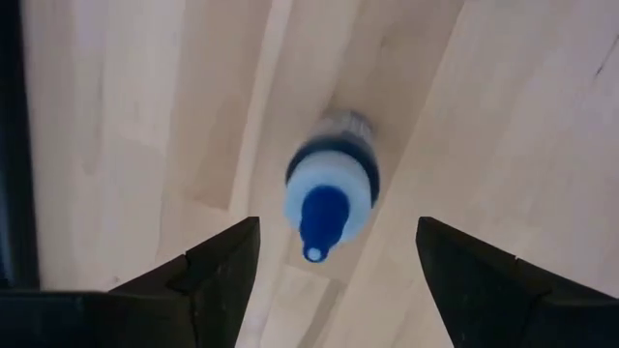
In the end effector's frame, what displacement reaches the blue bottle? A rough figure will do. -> Left: 1 centimeter, up: 2 centimeters, back: 1 centimeter.
